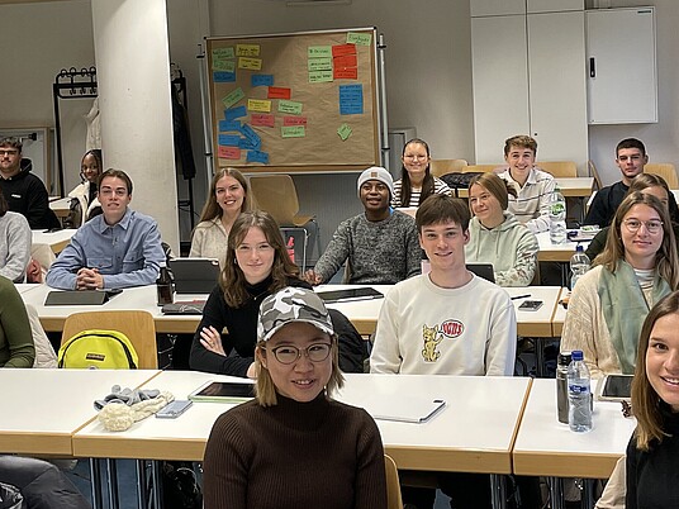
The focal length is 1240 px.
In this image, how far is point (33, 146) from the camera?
1312cm

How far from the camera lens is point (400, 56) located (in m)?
12.5

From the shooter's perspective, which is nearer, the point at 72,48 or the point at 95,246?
the point at 95,246

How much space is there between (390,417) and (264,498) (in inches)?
34.8

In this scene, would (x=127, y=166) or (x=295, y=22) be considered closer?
(x=127, y=166)

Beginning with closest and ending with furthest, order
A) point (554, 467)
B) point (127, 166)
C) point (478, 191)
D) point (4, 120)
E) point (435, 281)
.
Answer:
point (554, 467) → point (435, 281) → point (478, 191) → point (127, 166) → point (4, 120)

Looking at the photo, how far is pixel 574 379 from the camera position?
143 inches

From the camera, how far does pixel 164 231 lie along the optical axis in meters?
8.67

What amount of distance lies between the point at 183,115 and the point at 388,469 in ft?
31.9

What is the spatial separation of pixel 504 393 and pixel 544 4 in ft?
26.8

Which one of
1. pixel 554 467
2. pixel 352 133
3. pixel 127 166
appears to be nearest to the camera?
pixel 554 467

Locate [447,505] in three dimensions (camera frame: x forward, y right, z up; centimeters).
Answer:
(519, 45, -105)

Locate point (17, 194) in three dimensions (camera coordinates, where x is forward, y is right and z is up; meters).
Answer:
(9.84, -2.56, 0.48)

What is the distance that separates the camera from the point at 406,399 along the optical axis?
4.02m

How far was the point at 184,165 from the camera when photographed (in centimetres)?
1245

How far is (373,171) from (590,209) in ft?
7.17

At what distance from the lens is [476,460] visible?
11.4 feet

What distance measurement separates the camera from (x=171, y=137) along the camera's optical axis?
865 cm

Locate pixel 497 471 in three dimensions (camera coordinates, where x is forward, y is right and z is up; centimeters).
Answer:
(346, 44, -60)

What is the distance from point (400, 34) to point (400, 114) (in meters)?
0.79

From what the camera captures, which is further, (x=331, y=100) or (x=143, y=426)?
(x=331, y=100)

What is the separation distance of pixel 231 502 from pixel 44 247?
5.11 metres

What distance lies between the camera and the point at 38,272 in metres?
7.49
